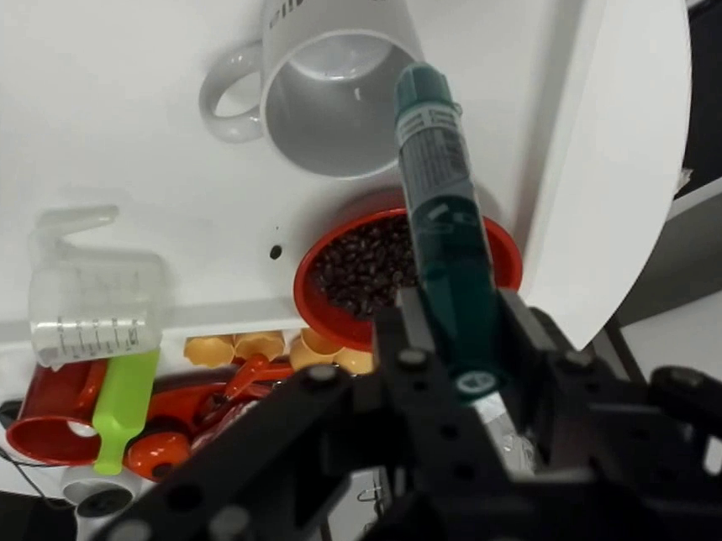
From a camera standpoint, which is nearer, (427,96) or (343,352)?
(427,96)

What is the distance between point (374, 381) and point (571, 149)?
375 mm

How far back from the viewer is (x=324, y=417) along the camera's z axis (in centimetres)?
10.8

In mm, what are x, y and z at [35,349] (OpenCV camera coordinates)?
(-232, 56, 432)

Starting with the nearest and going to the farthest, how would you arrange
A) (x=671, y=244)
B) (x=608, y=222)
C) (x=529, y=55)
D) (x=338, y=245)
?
(x=529, y=55) < (x=338, y=245) < (x=608, y=222) < (x=671, y=244)

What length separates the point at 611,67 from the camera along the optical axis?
0.40 metres

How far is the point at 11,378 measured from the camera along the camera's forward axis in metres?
0.60

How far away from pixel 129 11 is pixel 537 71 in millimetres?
249

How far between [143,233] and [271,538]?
1.346ft

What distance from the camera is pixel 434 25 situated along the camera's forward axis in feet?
1.20

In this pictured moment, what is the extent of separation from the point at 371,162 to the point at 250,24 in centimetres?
11.3

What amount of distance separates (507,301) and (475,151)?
0.960 feet

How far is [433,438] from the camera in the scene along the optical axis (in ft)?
0.32

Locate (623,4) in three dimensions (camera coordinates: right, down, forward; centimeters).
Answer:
(15.5, -15.8, 36.9)

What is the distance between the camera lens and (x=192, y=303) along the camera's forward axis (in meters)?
0.53

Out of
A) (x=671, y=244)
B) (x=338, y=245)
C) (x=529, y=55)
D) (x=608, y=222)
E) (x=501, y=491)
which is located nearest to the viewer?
(x=501, y=491)

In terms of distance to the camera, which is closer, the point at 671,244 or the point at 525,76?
the point at 525,76

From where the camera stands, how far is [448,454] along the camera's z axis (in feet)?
0.31

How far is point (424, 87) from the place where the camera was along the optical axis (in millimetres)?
203

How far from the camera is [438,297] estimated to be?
157 mm

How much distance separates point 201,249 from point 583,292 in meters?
0.34

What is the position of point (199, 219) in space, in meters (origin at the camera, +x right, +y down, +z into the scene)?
(-0.122, -0.039, 0.462)

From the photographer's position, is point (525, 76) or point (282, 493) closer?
point (282, 493)
